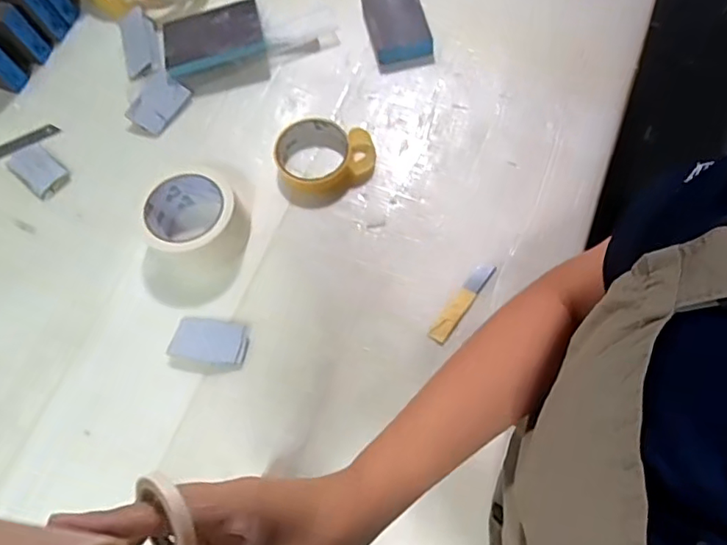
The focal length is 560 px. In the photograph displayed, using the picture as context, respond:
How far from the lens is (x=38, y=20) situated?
2.533 ft

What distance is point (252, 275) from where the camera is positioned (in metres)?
0.633

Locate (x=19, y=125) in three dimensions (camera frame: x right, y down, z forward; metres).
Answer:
(-0.393, -0.169, 0.752)

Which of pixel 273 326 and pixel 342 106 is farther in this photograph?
pixel 342 106

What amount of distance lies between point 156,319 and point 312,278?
16.8 centimetres

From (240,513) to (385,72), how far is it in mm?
565

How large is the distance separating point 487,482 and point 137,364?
37.0cm

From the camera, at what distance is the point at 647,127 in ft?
4.556

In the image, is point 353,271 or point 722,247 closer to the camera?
point 722,247

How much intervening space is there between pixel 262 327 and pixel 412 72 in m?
0.361

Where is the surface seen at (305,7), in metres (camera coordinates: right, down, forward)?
(-0.065, -0.329, 0.745)

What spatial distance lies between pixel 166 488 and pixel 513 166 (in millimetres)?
505

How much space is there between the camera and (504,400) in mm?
338

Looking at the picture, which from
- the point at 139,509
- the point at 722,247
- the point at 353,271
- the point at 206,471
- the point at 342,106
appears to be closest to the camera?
the point at 722,247

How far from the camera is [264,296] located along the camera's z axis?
2.002 ft

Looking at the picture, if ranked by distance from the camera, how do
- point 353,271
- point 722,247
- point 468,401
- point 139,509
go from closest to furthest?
point 722,247 < point 139,509 < point 468,401 < point 353,271

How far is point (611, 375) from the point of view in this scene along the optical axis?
0.214 m

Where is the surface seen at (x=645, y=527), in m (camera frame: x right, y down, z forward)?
(0.098, 0.089, 0.177)

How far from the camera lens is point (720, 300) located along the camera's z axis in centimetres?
18.7

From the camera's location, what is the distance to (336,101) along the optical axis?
2.324ft

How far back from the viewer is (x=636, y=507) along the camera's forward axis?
182 millimetres

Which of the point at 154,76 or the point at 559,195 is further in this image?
the point at 154,76

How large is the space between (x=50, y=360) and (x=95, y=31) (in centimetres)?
43.2
